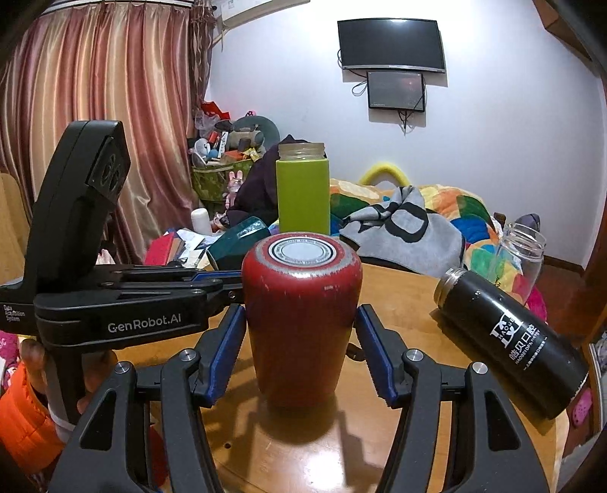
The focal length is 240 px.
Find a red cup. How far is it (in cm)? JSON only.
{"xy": [302, 281], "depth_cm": 9.5}
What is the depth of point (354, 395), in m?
0.165
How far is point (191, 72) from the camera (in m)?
1.575
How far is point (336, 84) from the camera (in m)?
1.440
